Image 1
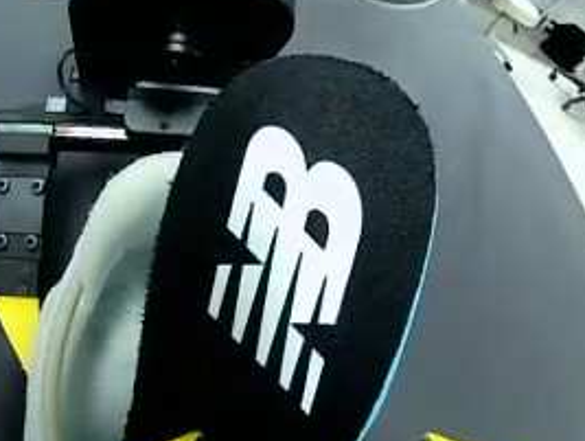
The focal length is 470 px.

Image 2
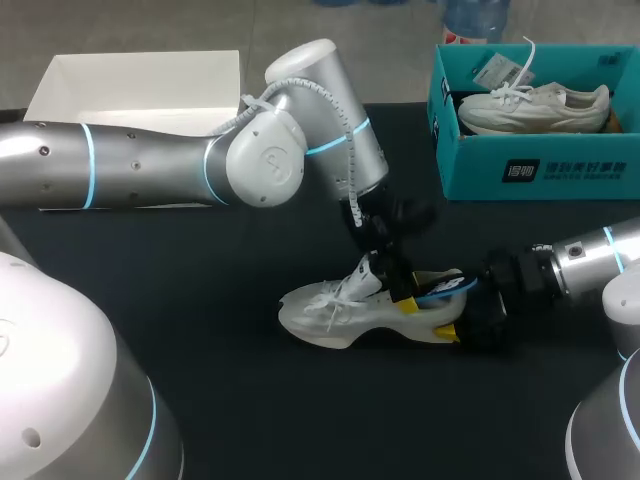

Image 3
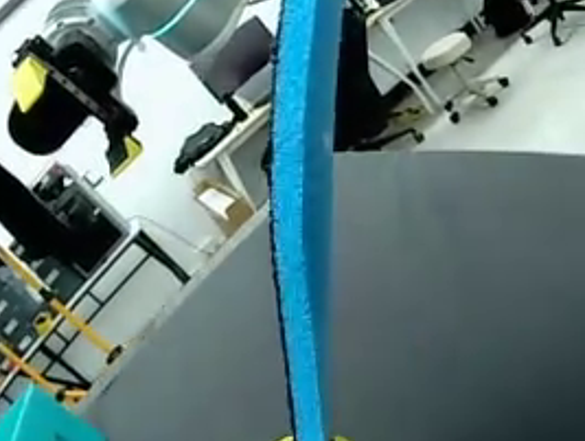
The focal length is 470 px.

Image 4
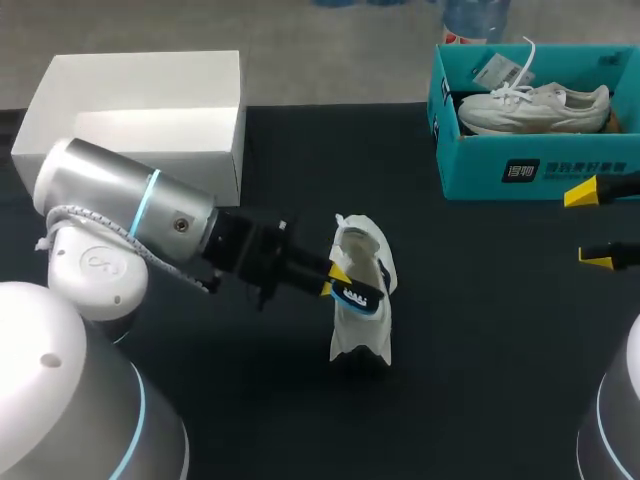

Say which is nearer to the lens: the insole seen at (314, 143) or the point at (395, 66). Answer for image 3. That's the insole seen at (314, 143).
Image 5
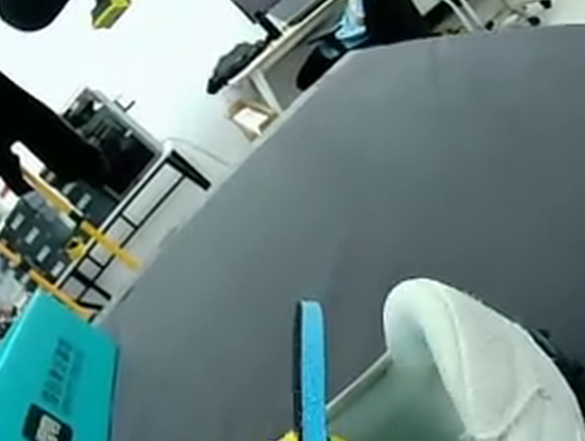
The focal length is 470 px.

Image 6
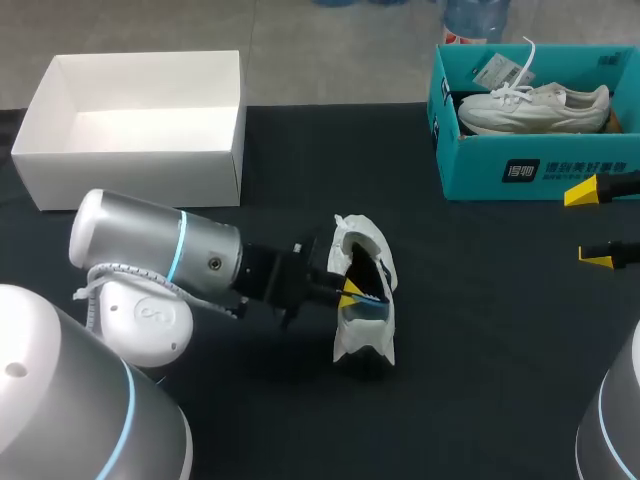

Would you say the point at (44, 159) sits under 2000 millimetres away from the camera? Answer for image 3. no
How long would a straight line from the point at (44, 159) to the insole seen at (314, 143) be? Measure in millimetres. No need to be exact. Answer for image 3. My estimate is 3209 millimetres.
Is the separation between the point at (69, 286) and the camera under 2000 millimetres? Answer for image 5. no
